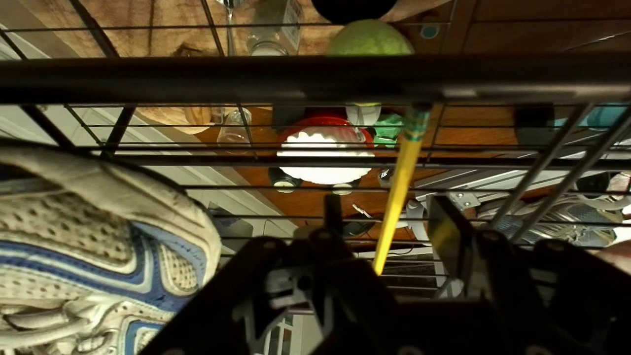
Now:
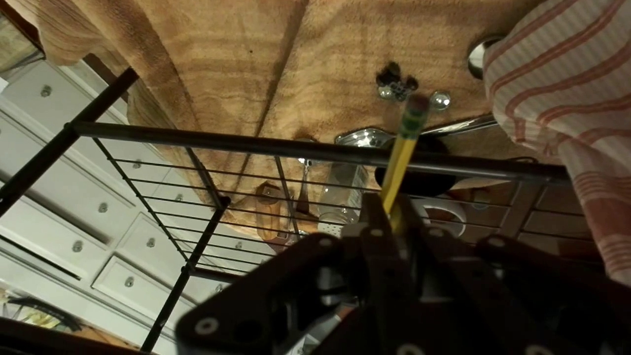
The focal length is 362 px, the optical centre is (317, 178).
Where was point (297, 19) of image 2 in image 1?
out of view
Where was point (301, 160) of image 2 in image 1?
[221, 1]
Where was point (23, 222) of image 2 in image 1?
out of view
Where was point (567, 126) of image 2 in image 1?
out of view
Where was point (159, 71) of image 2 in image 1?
out of view
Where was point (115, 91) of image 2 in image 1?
out of view
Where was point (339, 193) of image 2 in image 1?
[271, 27]
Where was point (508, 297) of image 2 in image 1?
on the gripper
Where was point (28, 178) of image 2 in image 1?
out of view
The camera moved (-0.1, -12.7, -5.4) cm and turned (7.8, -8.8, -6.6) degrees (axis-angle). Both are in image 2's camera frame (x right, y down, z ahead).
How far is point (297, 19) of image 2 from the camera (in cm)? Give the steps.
In image 1: out of view, so can't triangulate
Depth by eye ≈ 35.1 cm
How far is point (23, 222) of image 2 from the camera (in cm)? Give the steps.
In image 1: out of view, so can't triangulate
Depth by eye ≈ 123.8 cm
